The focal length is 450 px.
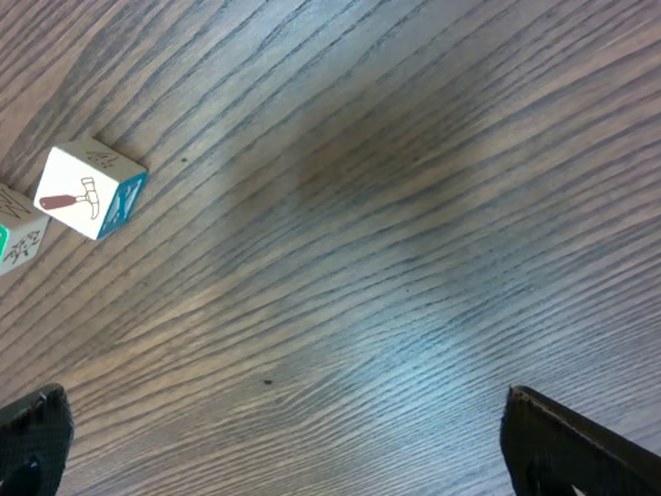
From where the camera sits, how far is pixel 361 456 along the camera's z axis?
250mm

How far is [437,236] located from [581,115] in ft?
0.235

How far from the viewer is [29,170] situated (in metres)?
0.199

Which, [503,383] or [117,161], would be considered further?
[503,383]

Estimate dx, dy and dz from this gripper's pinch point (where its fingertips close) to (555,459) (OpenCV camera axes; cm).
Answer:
(4.9, 0.2, -1.3)

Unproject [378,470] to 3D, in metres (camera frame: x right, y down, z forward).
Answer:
(0.026, 0.124, 0.253)

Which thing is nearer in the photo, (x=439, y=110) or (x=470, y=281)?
(x=439, y=110)

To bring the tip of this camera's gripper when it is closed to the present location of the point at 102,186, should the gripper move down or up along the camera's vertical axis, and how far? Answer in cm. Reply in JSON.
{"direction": "up", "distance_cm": 5.9}

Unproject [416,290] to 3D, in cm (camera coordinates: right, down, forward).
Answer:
(3.9, 1.9, 21.3)

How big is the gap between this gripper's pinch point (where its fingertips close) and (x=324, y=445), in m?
0.172

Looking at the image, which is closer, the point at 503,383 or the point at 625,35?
the point at 625,35

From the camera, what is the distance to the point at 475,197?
0.196 m

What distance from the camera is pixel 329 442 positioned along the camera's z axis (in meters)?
0.248

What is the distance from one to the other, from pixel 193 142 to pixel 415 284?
11.9 centimetres

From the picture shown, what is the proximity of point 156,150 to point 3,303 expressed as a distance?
0.129 m

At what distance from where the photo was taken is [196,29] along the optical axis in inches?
6.92

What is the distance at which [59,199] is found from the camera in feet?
0.563

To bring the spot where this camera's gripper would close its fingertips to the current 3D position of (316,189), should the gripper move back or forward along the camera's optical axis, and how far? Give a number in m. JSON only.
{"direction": "forward", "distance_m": 0.103}

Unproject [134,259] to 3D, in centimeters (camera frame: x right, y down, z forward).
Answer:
(-9.8, 0.6, 21.3)

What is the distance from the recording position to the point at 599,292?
0.209 metres

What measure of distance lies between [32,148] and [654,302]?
0.290 m

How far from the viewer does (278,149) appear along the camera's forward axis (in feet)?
0.629

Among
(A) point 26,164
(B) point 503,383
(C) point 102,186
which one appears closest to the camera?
(C) point 102,186

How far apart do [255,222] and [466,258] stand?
9.6cm

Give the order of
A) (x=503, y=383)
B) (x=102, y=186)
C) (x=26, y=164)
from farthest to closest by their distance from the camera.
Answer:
(x=503, y=383) > (x=26, y=164) > (x=102, y=186)

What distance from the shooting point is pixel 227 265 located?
0.212 m

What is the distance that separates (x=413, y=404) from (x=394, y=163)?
0.125m
